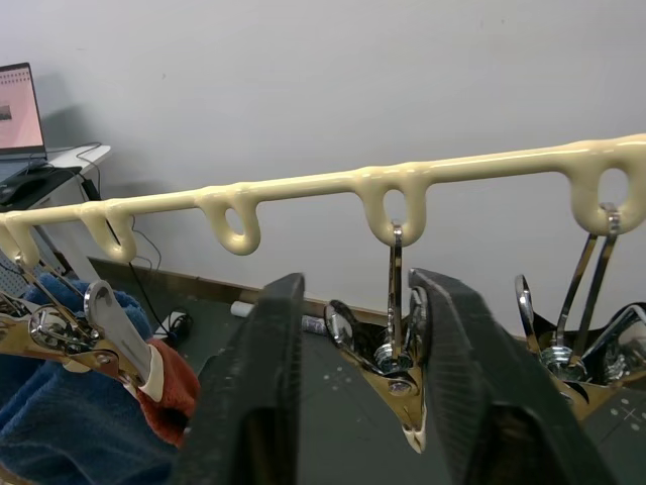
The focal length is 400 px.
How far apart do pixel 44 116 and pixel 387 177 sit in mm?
1319

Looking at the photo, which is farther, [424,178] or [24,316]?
[24,316]

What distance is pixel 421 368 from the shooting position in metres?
0.098

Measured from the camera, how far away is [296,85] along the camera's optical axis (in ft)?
2.662

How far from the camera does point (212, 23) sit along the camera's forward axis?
0.799 metres

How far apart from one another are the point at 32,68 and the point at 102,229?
3.944ft

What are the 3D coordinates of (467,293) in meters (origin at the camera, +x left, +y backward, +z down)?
(-0.031, -0.083, 0.012)

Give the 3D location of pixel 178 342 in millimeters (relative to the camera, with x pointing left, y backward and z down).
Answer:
(401, -1097, 289)

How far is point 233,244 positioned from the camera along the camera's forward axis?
12.6 cm

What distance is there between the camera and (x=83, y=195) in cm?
100.4

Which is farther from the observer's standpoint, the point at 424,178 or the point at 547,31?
the point at 547,31

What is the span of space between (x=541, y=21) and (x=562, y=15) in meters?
0.029

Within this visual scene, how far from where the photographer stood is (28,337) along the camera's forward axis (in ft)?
0.438

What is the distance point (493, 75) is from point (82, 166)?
892 millimetres

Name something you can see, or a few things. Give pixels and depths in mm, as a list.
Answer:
- laptop screen [15,106]: 952 mm

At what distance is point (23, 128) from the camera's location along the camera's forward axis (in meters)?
0.966

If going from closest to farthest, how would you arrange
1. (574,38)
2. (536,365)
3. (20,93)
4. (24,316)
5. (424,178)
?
(536,365) → (424,178) → (24,316) → (574,38) → (20,93)

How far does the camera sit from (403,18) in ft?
2.235
